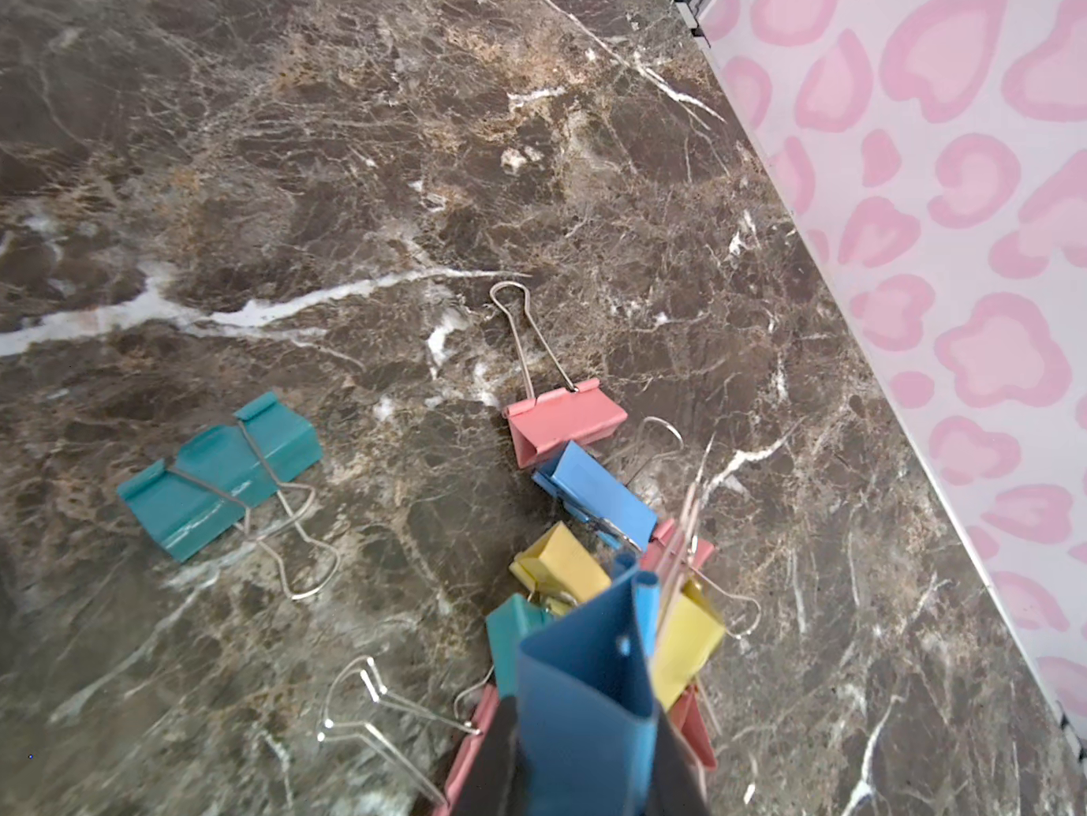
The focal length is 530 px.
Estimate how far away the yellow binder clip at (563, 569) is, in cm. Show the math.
Real size: about 2.4 cm
Opposite edges: (538, 592), (586, 550)
Size in pixels = sqrt((586 - 538)^2 + (592 - 550)^2) = 64 px
Depth = focal length * real size / size in pixels = 530 * 2.4 / 64 = 19.9 cm
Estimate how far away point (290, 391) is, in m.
0.193
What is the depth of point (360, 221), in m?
0.224
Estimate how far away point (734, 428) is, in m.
0.306
